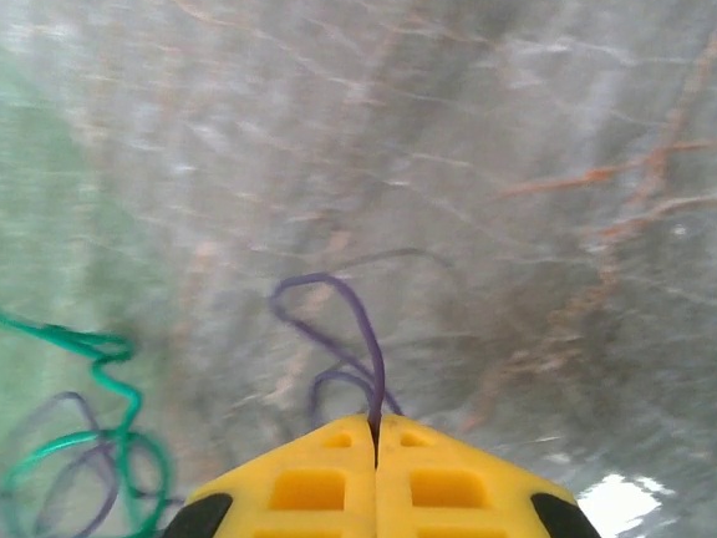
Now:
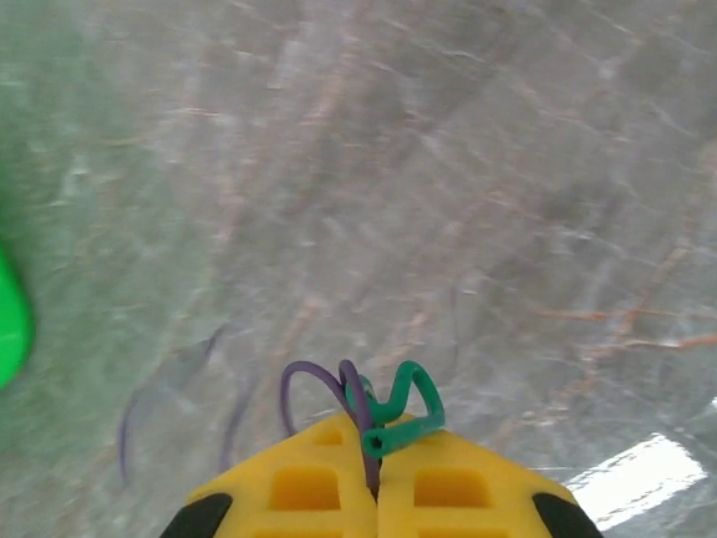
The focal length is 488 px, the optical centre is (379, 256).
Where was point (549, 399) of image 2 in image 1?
[548, 325]
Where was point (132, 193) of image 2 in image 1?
out of view
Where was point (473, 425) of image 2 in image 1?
[442, 386]
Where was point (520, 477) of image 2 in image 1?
on the gripper
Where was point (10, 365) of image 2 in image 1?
out of view
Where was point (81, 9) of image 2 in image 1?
out of view
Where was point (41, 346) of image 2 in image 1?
out of view
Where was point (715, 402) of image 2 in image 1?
out of view
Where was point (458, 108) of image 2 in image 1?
out of view
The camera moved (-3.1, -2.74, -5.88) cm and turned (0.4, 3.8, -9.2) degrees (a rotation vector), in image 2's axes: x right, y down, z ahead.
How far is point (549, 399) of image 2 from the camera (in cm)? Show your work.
Match in image 1: (548, 325)
Lens distortion: small
Corrected for the turn = (548, 325) rotated by (-0.4, -3.8, 9.2) degrees = (500, 350)
Parallax in x = 500 - 549 = -49 px
Pixels from centre = 500 - 379 = 121 px
Depth = (focal length * move right - pixels from centre * move ahead) / parallax = (488 * (-3.1) - 121 * (-5.88)) / (-49) = (-1512.8 - (-711.48)) / (-49) = -801.32 / (-49) = 16.4 cm
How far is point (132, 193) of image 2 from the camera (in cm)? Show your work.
Match in image 1: out of view, so can't triangulate
Estimated depth ~ 21.9 cm
